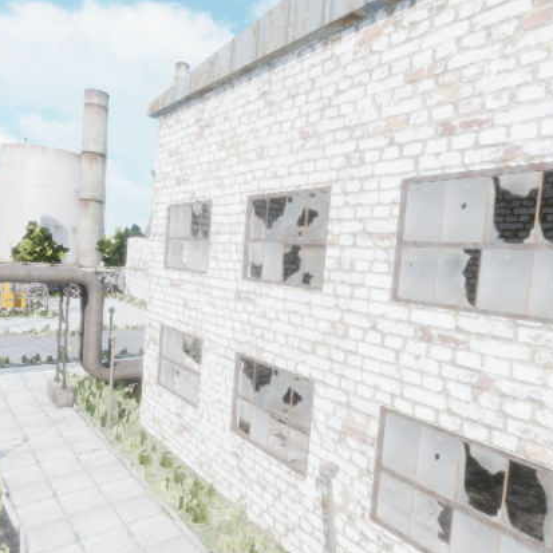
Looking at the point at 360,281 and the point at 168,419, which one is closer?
the point at 360,281

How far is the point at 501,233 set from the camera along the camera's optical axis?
49.7 feet

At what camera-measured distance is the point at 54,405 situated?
16.5 meters

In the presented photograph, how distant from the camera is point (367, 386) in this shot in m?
7.82

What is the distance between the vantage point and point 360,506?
782cm

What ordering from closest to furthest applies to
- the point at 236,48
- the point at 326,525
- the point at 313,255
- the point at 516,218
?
the point at 326,525 < the point at 236,48 < the point at 516,218 < the point at 313,255

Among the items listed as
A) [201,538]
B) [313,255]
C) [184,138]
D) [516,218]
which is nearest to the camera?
[201,538]

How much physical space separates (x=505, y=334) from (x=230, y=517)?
25.7 feet

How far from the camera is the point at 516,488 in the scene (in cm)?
1225

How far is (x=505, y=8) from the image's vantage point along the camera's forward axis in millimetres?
6284

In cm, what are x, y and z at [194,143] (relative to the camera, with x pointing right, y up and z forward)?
(-247, 399, 1300)

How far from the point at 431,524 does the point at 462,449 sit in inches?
209

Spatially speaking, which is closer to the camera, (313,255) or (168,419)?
(168,419)

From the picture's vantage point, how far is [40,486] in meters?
10.9

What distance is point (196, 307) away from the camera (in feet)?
41.4

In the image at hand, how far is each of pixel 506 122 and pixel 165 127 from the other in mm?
11297

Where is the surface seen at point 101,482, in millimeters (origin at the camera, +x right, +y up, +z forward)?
(-4740, -5573, 11312)

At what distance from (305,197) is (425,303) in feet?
42.9

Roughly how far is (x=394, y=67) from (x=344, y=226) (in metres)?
2.89

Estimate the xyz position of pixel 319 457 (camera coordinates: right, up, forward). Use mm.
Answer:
(869, -3687, 8652)

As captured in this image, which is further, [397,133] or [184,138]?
[184,138]

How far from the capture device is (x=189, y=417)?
1270cm

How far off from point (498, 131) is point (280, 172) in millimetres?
4785
